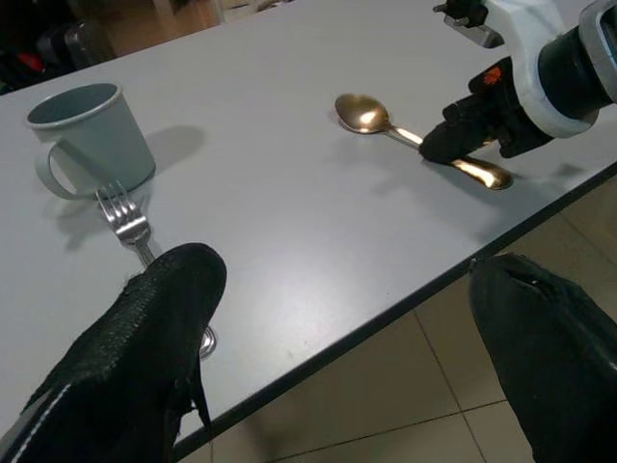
If this photo were mirrored left to right, would the mug end up on the right half?

yes

Pulling the mug to centre it in the picture: is the trailing edge its left or right side?

left

